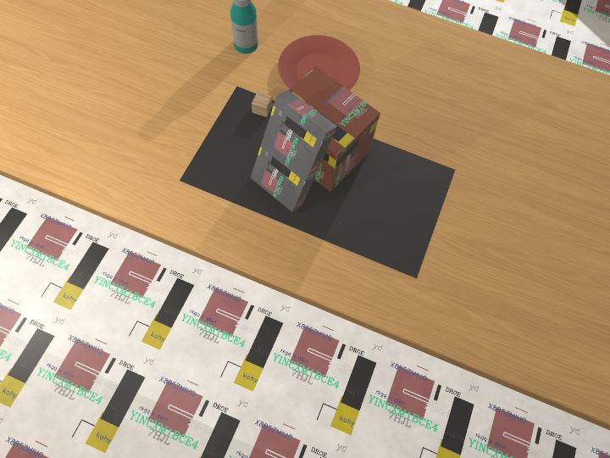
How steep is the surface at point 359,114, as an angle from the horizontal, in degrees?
0
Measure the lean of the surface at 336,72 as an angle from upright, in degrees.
89
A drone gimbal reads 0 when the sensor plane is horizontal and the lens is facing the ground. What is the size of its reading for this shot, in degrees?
24
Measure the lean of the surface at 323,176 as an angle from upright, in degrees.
0
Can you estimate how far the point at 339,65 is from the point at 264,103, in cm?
17.5
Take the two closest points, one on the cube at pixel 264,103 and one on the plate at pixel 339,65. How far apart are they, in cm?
3.9
